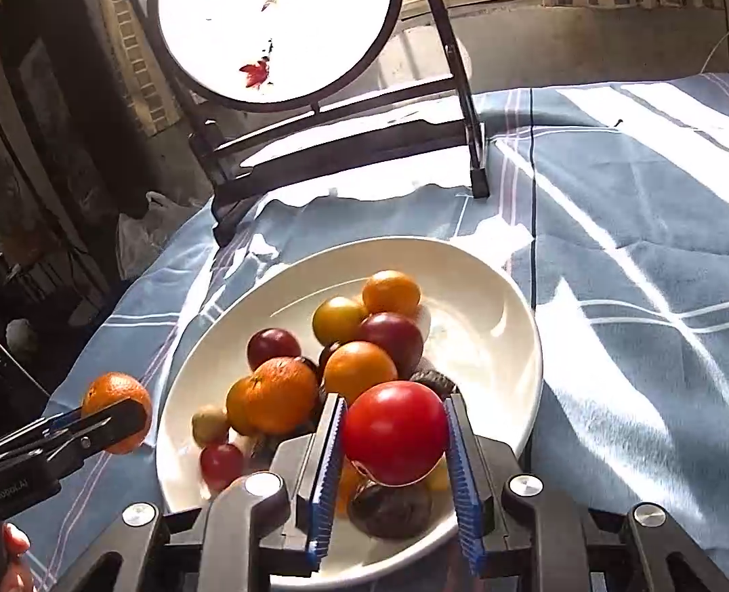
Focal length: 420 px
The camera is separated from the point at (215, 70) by 43 centimetres.
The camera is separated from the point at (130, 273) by 118 centimetres.
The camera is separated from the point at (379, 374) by 20 centimetres.
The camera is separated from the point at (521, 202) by 36 centimetres.
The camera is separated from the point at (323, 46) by 41 centimetres.
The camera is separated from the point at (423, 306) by 29 centimetres.
